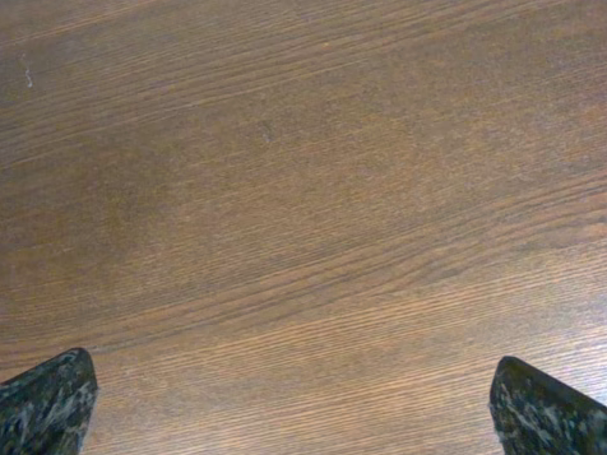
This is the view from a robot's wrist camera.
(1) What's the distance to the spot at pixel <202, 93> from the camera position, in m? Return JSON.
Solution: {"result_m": 0.320}
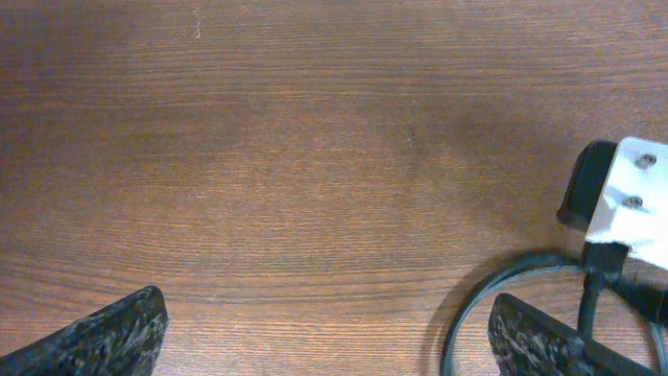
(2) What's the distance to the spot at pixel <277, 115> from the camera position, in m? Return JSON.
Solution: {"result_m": 0.282}
